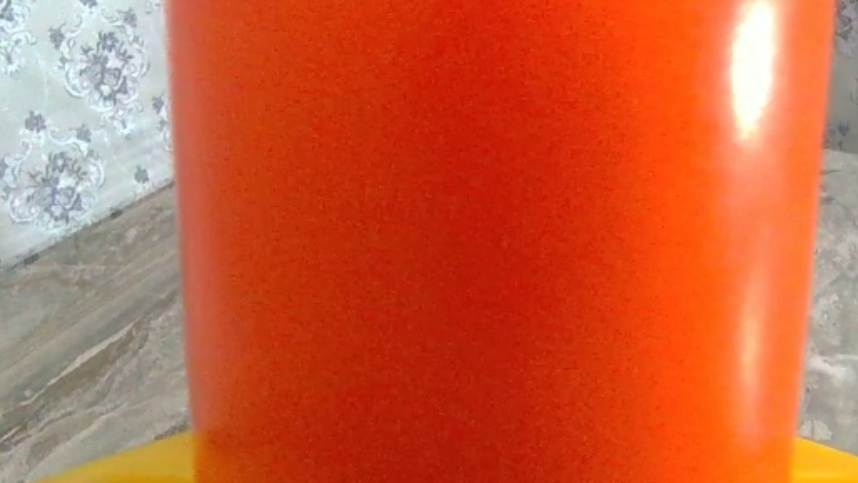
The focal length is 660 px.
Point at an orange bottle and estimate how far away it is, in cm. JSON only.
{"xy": [501, 44], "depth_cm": 4.1}
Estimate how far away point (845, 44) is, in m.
0.571
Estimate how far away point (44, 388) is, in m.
0.321
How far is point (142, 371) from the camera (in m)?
0.331
